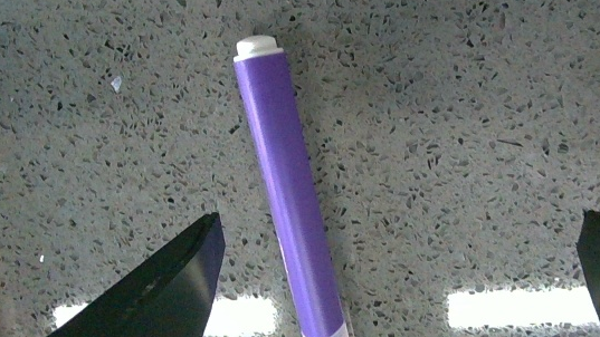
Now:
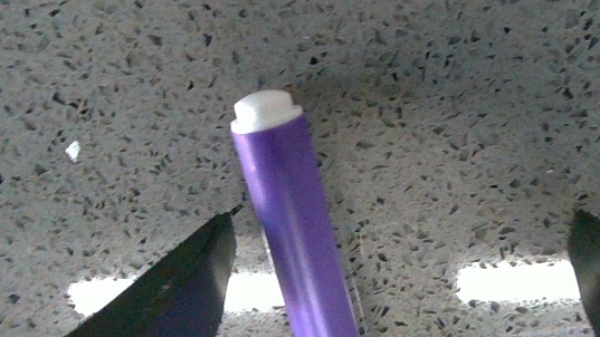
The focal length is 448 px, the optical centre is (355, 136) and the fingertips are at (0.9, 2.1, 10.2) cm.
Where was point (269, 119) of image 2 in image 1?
[261, 51]
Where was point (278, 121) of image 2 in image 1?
[267, 52]
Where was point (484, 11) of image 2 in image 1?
out of view
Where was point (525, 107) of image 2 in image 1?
[441, 53]
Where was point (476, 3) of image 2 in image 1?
out of view
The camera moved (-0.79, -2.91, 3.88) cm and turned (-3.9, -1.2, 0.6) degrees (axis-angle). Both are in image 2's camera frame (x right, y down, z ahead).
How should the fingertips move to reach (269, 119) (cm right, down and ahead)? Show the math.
Same point in image 1: (261, 51)
Lens distortion: small
Corrected for the turn = (261, 51) rotated by (3.9, 1.2, -0.6) degrees = (268, 20)
Shift in y = 20 - 119 = -99 px
Pixels from centre = 20 - 136 = -116 px
Depth = (focal length * move down - pixels from centre * move ahead) / shift = (448 * (-2.91) - (-116) * 3.88) / (-99) = (-1303.68 - (-450.08)) / (-99) = -853.6 / (-99) = 8.6 cm
Right of the camera = (x - centre x) * depth / focal length = (269 - 355) * 8.6 / 448 = -1.7 cm
Down from the camera = (y - centre y) * depth / focal length = (119 - 136) * 8.6 / 448 = -0.3 cm
Offset = (right, down, depth) - fingertips = (-1.7, -0.3, 8.6) - (0.9, 2.1, 10.2) = (-2.6, -2.4, -1.6) cm
Would the fingertips close on that exact spot? no
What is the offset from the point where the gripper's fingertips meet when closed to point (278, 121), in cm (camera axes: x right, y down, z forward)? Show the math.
Same point in image 1: (267, 52)
Lens distortion: small
Corrected for the turn = (267, 52) rotated by (3.9, 1.2, -0.6) degrees = (274, 21)
Shift in y = 21 - 121 = -100 px
Pixels from centre = 21 - 136 = -115 px
Depth = (focal length * move down - pixels from centre * move ahead) / shift = (448 * (-2.91) - (-115) * 3.88) / (-100) = (-1303.68 - (-446.2)) / (-100) = -857.48 / (-100) = 8.6 cm
Right of the camera = (x - centre x) * depth / focal length = (278 - 355) * 8.6 / 448 = -1.5 cm
Down from the camera = (y - centre y) * depth / focal length = (121 - 136) * 8.6 / 448 = -0.3 cm
Offset = (right, down, depth) - fingertips = (-1.5, -0.3, 8.6) - (0.9, 2.1, 10.2) = (-2.4, -2.4, -1.6) cm
Would the fingertips close on that exact spot? no
